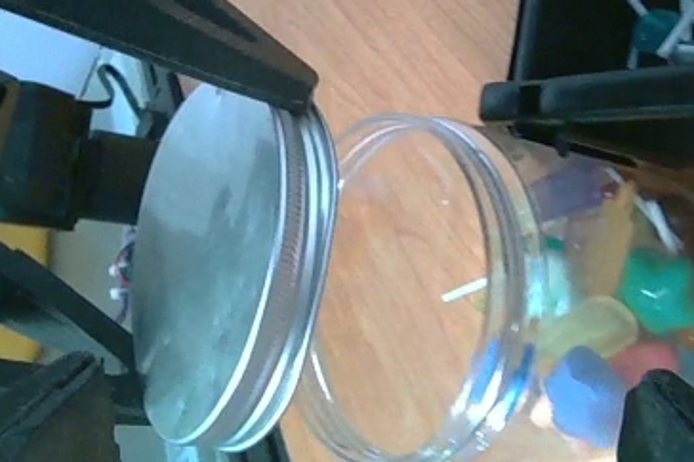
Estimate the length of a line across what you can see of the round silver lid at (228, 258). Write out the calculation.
Physical span ≈ 7.1 cm
Edge pixels: (188, 446), (263, 103)
Apparent span = sqrt((263 - 188)^2 + (446 - 103)^2) = 351 px
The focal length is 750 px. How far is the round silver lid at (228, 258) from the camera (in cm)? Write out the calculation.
Depth = focal length * physical span / apparent span = 750 * 7.1 / 351 = 15.2 cm
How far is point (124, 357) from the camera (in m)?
0.186
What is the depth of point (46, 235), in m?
0.742
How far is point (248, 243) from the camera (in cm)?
14.5
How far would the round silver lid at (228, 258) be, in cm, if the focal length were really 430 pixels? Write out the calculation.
Depth = focal length * physical span / apparent span = 430 * 7.1 / 351 = 8.7 cm
